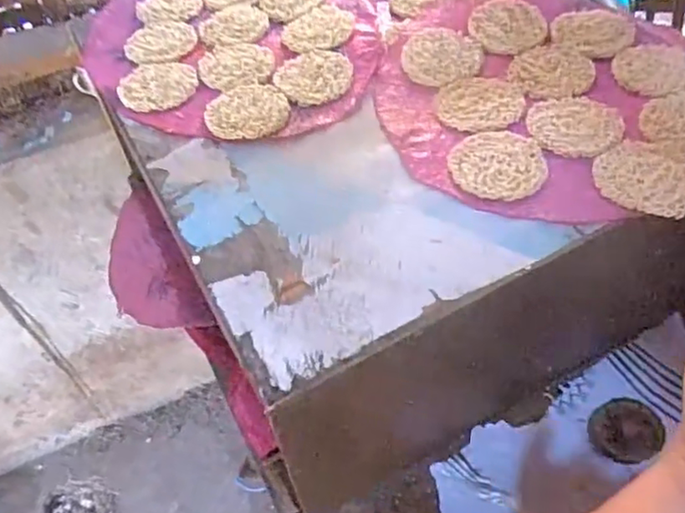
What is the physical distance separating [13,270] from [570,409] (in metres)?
0.891

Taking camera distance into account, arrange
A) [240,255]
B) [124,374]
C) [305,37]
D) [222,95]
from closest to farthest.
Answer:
[240,255]
[222,95]
[305,37]
[124,374]

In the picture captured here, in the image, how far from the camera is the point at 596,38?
0.631 metres

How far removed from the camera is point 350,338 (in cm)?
43.1

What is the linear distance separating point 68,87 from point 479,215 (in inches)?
31.33

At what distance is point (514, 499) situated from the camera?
0.581 meters

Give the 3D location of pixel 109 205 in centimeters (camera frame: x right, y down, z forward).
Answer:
(-39.3, -8.6, 105.0)

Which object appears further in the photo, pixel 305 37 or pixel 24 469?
pixel 24 469

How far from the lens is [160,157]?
0.578m

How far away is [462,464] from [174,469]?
1.001m

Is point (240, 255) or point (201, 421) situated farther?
point (201, 421)

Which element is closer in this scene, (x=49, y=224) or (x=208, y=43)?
(x=208, y=43)

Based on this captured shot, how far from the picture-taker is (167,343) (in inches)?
55.87

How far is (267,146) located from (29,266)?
0.678 metres

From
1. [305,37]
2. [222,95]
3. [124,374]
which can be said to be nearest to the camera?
[222,95]

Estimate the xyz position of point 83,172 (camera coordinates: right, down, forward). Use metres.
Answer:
(-0.419, -0.136, 1.004)

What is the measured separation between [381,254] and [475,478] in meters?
0.260

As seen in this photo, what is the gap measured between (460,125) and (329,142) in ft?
0.398

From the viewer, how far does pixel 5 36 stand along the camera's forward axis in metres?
0.911

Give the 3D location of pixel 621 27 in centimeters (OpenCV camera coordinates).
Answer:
(28.7, -23.6, 64.1)

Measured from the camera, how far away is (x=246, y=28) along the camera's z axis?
0.696 m

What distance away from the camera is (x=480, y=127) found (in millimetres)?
566

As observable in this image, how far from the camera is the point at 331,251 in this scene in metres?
0.488
